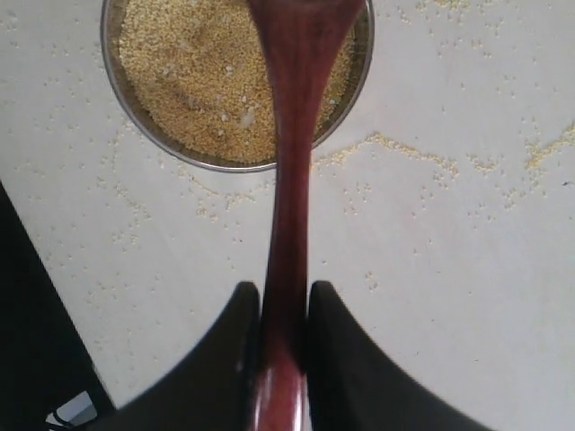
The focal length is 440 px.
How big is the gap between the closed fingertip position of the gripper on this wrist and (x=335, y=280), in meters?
0.195

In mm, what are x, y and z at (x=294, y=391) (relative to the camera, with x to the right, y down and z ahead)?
(2, 45, 103)

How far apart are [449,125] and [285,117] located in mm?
211

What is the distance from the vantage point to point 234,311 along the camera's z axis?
0.098 metres

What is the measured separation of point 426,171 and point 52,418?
1.069 ft

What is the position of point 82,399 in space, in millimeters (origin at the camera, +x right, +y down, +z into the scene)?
(-150, 149, 330)

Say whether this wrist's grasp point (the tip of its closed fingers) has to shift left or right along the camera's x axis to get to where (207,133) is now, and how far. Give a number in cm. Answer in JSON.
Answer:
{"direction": "left", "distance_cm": 4.4}

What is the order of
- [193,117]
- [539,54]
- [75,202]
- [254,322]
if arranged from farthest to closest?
[75,202]
[539,54]
[193,117]
[254,322]

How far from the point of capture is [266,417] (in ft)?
0.333

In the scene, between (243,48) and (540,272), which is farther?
(540,272)

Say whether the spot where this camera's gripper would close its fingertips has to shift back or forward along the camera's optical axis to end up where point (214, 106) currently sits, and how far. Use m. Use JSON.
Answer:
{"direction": "forward", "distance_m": 0.132}

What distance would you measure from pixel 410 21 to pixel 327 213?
0.134 metres

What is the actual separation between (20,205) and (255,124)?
18.2 centimetres

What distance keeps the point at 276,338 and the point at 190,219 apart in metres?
0.212

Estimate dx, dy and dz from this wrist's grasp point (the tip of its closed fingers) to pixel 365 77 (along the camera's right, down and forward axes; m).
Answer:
(0.042, -0.093, 0.107)

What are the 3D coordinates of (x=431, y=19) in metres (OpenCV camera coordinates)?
(0.092, -0.112, 0.282)

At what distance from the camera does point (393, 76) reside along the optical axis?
288 millimetres

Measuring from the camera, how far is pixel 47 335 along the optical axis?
322mm

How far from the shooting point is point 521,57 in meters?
0.283

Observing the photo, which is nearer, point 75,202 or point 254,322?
point 254,322

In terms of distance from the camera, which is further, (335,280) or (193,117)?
(335,280)

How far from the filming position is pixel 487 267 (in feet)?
0.999

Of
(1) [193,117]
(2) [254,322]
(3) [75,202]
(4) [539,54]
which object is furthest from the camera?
(3) [75,202]

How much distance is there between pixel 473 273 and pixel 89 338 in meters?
0.275

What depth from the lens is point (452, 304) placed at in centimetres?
30.9

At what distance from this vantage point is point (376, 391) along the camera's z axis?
0.228ft

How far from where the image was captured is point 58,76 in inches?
11.54
